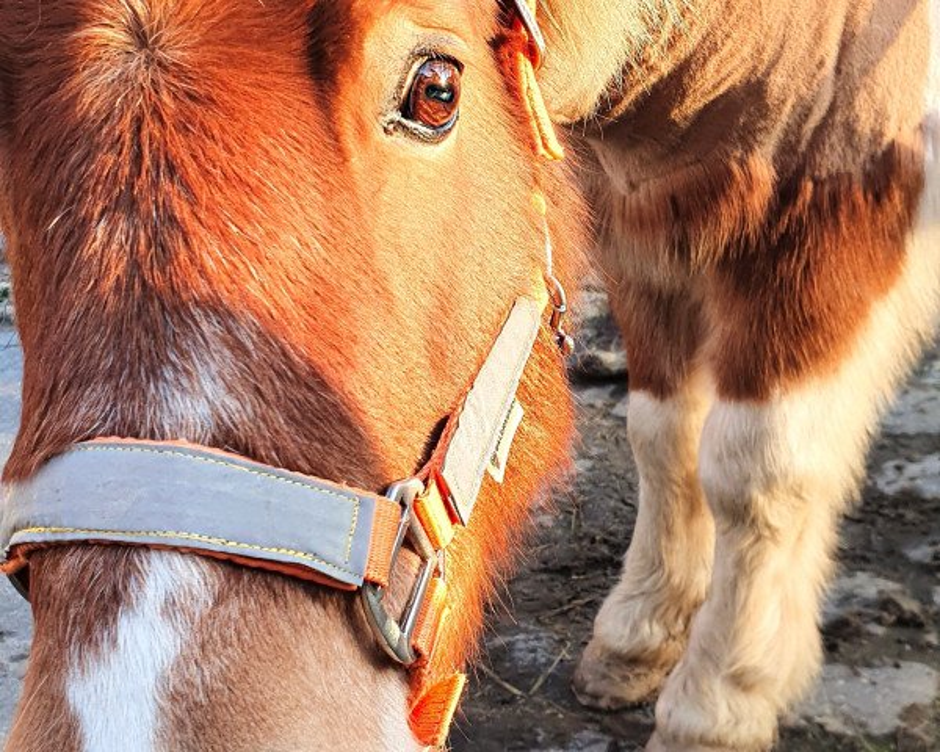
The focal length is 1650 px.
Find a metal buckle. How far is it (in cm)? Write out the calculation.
Position in the image: (430, 566)
Opposite edges: (394, 658), (415, 478)
Apparent span = sqrt((415 - 394)**2 + (658 - 478)**2) = 181 px
Real span ~ 7.4 cm
Depth = focal length * real span / apparent span = 1650 * 7.4 / 181 = 67.5 cm
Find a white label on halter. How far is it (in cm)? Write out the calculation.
Position in the image: (505, 442)
Opposite edges: (494, 480), (517, 400)
Apparent span = sqrt((517 - 494)**2 + (480 - 400)**2) = 83 px
Real span ~ 3.8 cm
Depth = focal length * real span / apparent span = 1650 * 3.8 / 83 = 75.5 cm
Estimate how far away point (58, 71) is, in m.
0.67
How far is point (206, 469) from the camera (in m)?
0.63
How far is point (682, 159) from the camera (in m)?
0.98
